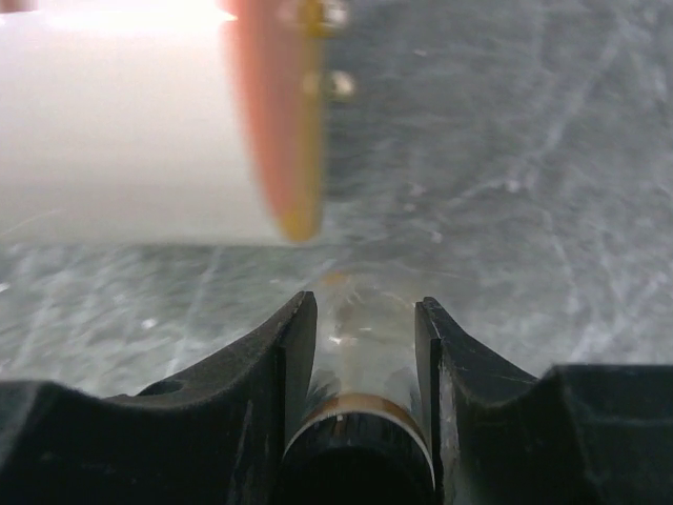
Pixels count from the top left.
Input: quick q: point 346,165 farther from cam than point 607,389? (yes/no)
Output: Yes
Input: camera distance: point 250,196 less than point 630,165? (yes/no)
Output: Yes
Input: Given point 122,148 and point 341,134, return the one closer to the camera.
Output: Point 122,148
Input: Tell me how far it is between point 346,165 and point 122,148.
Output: Around 229 mm
